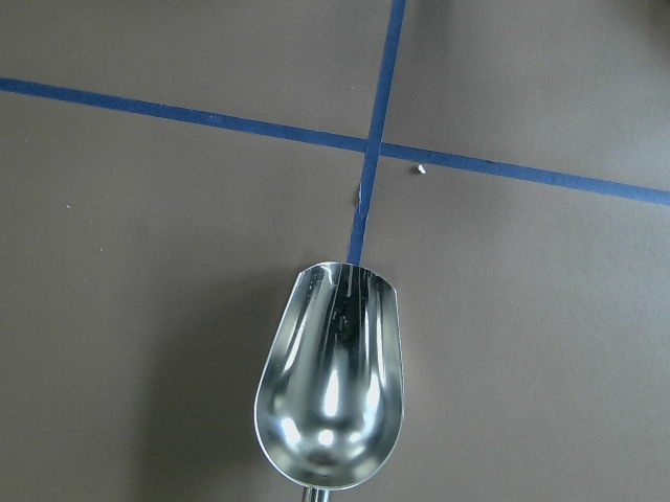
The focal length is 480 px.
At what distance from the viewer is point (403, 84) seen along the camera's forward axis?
14.30 inches

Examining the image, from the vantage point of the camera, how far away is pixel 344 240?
35.9cm

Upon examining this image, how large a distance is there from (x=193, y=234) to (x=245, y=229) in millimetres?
39

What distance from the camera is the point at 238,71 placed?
0.362 m

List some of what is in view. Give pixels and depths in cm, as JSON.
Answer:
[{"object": "shiny metal scoop", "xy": [330, 404], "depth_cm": 33.2}]

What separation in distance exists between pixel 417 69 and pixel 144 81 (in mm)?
204

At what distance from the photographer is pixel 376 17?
364 mm

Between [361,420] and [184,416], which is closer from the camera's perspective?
[361,420]

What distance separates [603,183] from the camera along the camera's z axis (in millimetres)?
362

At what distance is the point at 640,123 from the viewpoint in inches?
14.32

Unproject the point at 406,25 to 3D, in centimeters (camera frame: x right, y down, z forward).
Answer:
(5.3, -16.9, 36.5)

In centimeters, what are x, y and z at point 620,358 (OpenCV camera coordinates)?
(21.1, 8.1, 35.8)

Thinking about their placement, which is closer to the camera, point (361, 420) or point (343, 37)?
point (361, 420)

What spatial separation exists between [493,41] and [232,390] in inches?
12.81

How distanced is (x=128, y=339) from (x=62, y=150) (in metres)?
0.149

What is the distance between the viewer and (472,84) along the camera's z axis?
0.364 metres

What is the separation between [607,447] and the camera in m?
0.356
